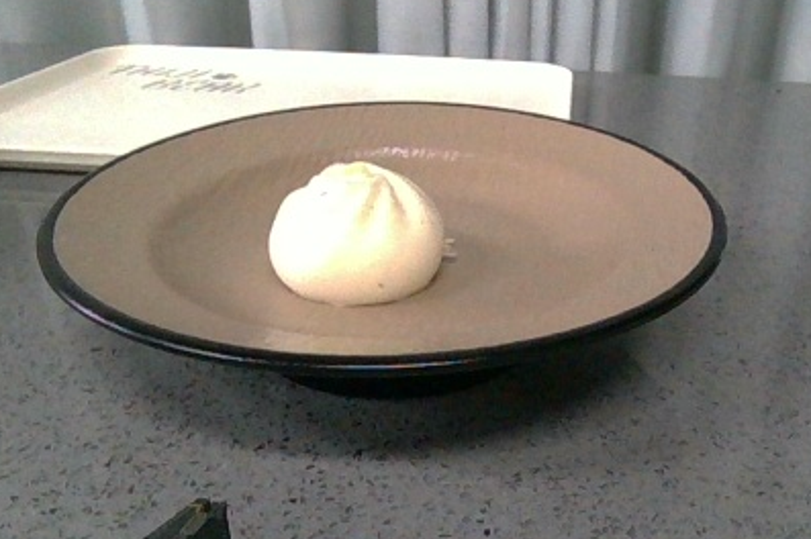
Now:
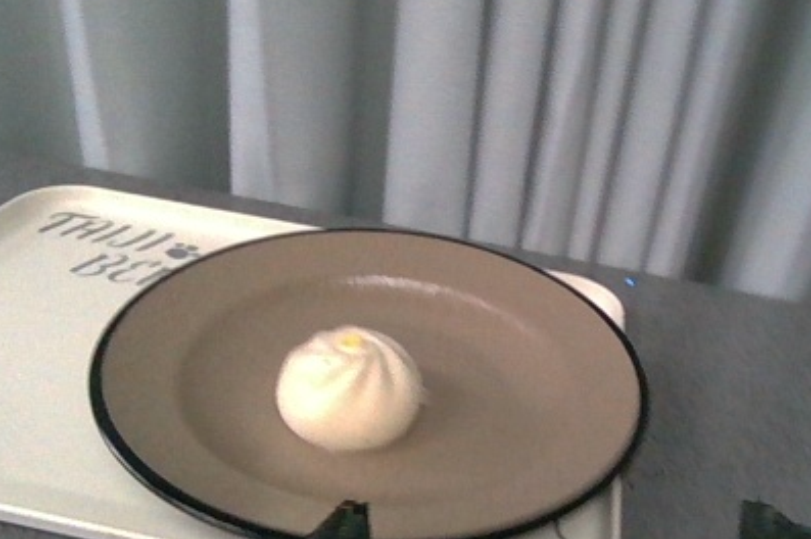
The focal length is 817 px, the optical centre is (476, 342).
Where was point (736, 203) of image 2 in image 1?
[660, 3]
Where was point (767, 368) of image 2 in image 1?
[694, 112]
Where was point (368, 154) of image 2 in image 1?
[362, 1]
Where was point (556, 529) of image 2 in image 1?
hidden
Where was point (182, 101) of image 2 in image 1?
out of view
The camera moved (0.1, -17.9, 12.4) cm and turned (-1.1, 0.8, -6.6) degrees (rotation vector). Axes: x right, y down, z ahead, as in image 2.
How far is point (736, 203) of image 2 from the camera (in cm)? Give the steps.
Same point in image 1: (660, 3)
Lens distortion: small
With the camera's turn undone = (660, 3) rotated by (1.1, -0.8, 6.6) degrees = (688, 9)
Disparity in y = 9 - 203 = -194 px
Pixels from centre = 9 - 342 = -333 px
Depth = (focal length × move down - pixels from centre × move ahead) / disparity = (817 × (-17.9) - (-333) × 12.4) / (-194) = (-14624.3 - (-4129.2)) / (-194) = -10495.1 / (-194) = 54.1 cm
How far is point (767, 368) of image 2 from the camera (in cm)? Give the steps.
Same point in image 1: (694, 112)
Lens distortion: small
With the camera's turn undone = (694, 112) rotated by (1.1, -0.8, 6.6) degrees = (709, 122)
Disparity in y = 122 - 368 = -246 px
Pixels from centre = 122 - 342 = -220 px
Depth = (focal length × move down - pixels from centre × move ahead) / disparity = (817 × (-17.9) - (-220) × 12.4) / (-246) = (-14624.3 - (-2728)) / (-246) = -11896.3 / (-246) = 48.4 cm
